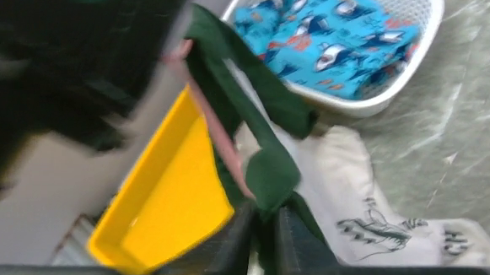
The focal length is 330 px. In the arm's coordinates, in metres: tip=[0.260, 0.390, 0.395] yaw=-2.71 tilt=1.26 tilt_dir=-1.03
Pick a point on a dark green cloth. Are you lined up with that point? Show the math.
Dark green cloth: pixel (272, 173)
Spot straight below the gripper: (264, 210)
Error right in the picture ≈ 0.007 m
Error up in the picture ≈ 0.015 m
Picture right, in the arm's axes = (cos(yaw), sin(yaw)) = (cos(-2.71), sin(-2.71)) = (-0.908, -0.418)
Picture up, in the arm's axes = (-sin(yaw), cos(yaw)) = (0.418, -0.908)
Move = error right · picture right + error up · picture up = 0.007 · (-0.908, -0.418) + 0.015 · (0.418, -0.908) = (0.000, -0.017) m
Goal = tip + move = (0.260, 0.390) + (0.000, -0.017) = (0.260, 0.373) m
Distance to move = √(0.000² + (-0.017)²) = 0.017 m
Lined up (within 0.02 m)? 0.017 < 0.02, so yes
